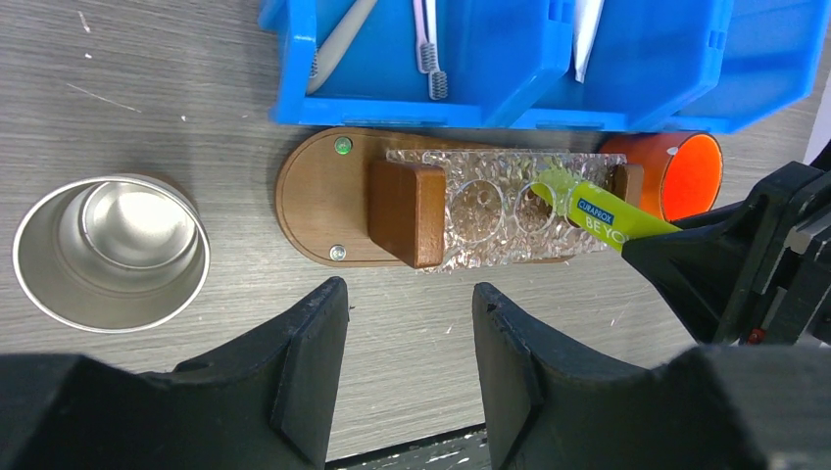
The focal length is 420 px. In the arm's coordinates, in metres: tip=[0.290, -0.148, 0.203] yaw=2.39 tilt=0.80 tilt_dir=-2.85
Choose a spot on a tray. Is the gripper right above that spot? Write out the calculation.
Tray: at (315, 191)
Spot straight below the gripper: (303, 221)
Offset right in the image ≈ 0.009 m
Offset up in the image ≈ 0.020 m
Image right, in the arm's axes = (cos(yaw), sin(yaw)) = (cos(2.39), sin(2.39)) = (-0.731, 0.683)
Image up, in the arm's axes = (-sin(yaw), cos(yaw)) = (-0.683, -0.731)
Move = offset right * image right + offset up * image up = 0.009 * (-0.731, 0.683) + 0.020 * (-0.683, -0.731) = (-0.020, -0.008) m
Goal = tip + move = (0.290, -0.148) + (-0.020, -0.008) = (0.270, -0.156) m
Distance to move = sqrt((-0.020)^2 + (-0.008)^2) = 0.022 m
Lined up (within 0.02 m)? 0.022 >= 0.02, so no
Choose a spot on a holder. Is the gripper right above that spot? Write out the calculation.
Holder: at (504, 246)
Spot straight below the gripper: (303, 221)
Offset right in the image ≈ 0.120 m
Offset up in the image ≈ -0.016 m
Image right, in the arm's axes = (cos(yaw), sin(yaw)) = (cos(2.39), sin(2.39)) = (-0.731, 0.683)
Image up, in the arm's axes = (-sin(yaw), cos(yaw)) = (-0.683, -0.731)
Move = offset right * image right + offset up * image up = 0.120 * (-0.731, 0.683) + (-0.016) * (-0.683, -0.731) = (-0.077, 0.094) m
Goal = tip + move = (0.290, -0.148) + (-0.077, 0.094) = (0.213, -0.054) m
Distance to move = sqrt((-0.077)^2 + 0.094^2) = 0.122 m
Lined up (within 0.02 m)? 0.122 >= 0.02, so no
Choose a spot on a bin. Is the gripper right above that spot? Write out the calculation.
Bin: at (511, 59)
Spot straight below the gripper: (303, 221)
Offset right in the image ≈ 0.118 m
Offset up in the image ≈ 0.104 m
Image right, in the arm's axes = (cos(yaw), sin(yaw)) = (cos(2.39), sin(2.39)) = (-0.731, 0.683)
Image up, in the arm's axes = (-sin(yaw), cos(yaw)) = (-0.683, -0.731)
Move = offset right * image right + offset up * image up = 0.118 * (-0.731, 0.683) + 0.104 * (-0.683, -0.731) = (-0.157, 0.005) m
Goal = tip + move = (0.290, -0.148) + (-0.157, 0.005) = (0.133, -0.143) m
Distance to move = sqrt((-0.157)^2 + 0.005^2) = 0.157 m
Lined up (within 0.02 m)? 0.157 >= 0.02, so no
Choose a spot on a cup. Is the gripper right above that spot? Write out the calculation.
Cup: at (108, 255)
Spot straight below the gripper: (303, 221)
Offset right in the image ≈ -0.116 m
Offset up in the image ≈ -0.015 m
Image right, in the arm's axes = (cos(yaw), sin(yaw)) = (cos(2.39), sin(2.39)) = (-0.731, 0.683)
Image up, in the arm's axes = (-sin(yaw), cos(yaw)) = (-0.683, -0.731)
Move = offset right * image right + offset up * image up = -0.116 * (-0.731, 0.683) + (-0.015) * (-0.683, -0.731) = (0.095, -0.068) m
Goal = tip + move = (0.290, -0.148) + (0.095, -0.068) = (0.385, -0.216) m
Distance to move = sqrt(0.095^2 + (-0.068)^2) = 0.117 m
Lined up (within 0.02 m)? 0.117 >= 0.02, so no
